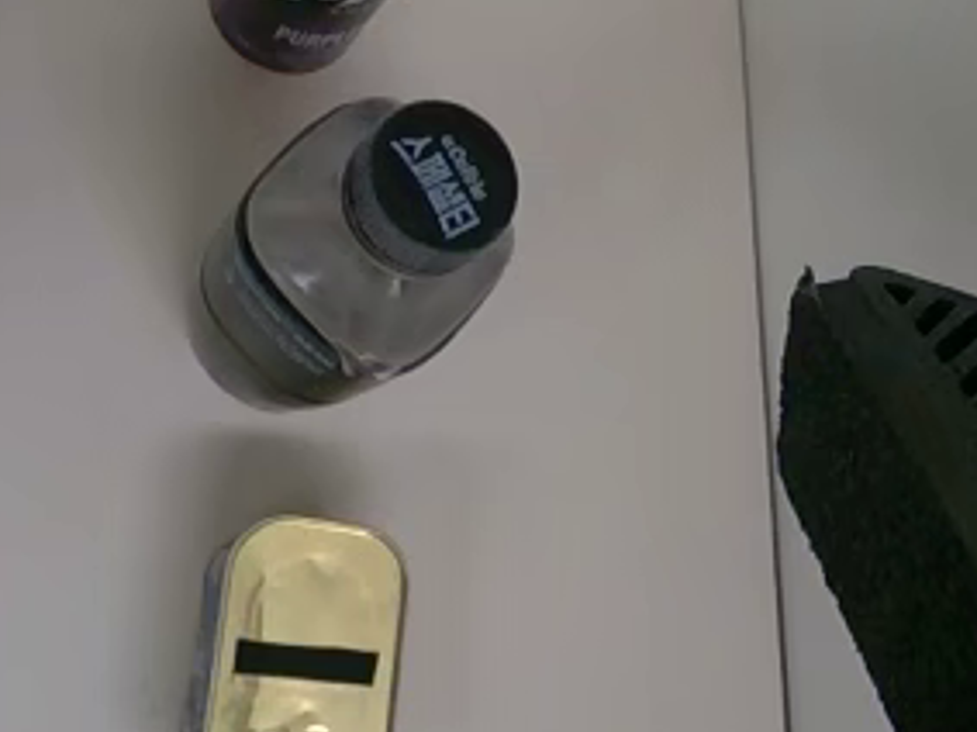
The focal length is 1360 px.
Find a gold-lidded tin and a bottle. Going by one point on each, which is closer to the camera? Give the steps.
Gold-lidded tin: at (295, 675), depth ≈ 39.5 cm
Bottle: at (364, 246), depth ≈ 32.6 cm
Depths: 32.6 < 39.5
Closer: bottle
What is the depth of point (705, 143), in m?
0.55
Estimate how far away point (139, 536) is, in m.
0.43
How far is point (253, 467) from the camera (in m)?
0.45
